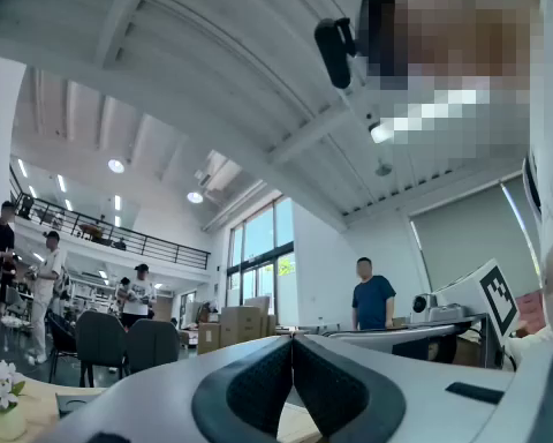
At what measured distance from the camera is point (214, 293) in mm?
5812

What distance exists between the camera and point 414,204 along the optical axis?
2.500 m

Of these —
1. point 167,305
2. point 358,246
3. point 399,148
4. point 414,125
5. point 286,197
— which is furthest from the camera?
point 167,305

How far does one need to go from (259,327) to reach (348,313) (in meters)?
1.560

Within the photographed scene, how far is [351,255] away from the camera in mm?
2994

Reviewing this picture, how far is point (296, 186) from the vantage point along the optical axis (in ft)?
7.419

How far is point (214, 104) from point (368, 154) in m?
1.843

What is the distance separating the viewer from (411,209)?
2509mm

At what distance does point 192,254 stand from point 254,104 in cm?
644.9

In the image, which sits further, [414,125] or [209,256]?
[209,256]

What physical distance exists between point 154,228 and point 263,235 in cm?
430.0

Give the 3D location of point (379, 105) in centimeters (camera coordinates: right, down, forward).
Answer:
(100.4, -120.0, 146.6)

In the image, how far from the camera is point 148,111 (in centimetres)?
123.3

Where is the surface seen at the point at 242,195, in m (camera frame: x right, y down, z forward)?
(-1.115, -0.864, 5.744)

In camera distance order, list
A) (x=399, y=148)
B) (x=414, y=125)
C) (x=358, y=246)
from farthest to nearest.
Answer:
(x=358, y=246) > (x=399, y=148) > (x=414, y=125)

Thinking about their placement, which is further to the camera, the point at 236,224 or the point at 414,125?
the point at 236,224

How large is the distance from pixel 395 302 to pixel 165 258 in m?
7.131

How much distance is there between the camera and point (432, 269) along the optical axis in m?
2.063

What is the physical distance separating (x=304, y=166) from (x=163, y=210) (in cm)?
647.2

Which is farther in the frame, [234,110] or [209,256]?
[209,256]

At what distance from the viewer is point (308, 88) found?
4.697 ft

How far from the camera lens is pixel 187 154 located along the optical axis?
212.51 inches

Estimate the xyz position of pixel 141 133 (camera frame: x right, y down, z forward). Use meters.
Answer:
(-4.269, -2.924, 4.628)
